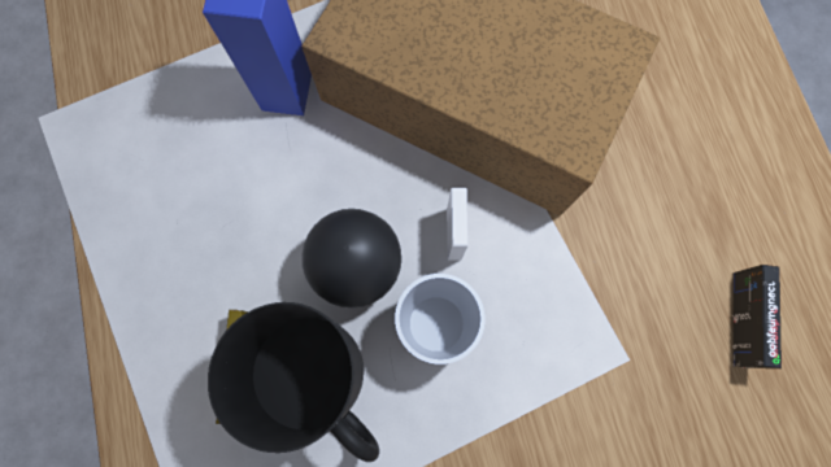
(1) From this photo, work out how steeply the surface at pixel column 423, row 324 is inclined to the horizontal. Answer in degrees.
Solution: 0
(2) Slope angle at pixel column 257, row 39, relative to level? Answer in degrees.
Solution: 90
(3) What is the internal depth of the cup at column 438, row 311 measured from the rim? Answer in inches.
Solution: 2
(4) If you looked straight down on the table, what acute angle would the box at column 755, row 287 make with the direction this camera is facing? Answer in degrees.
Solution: 7
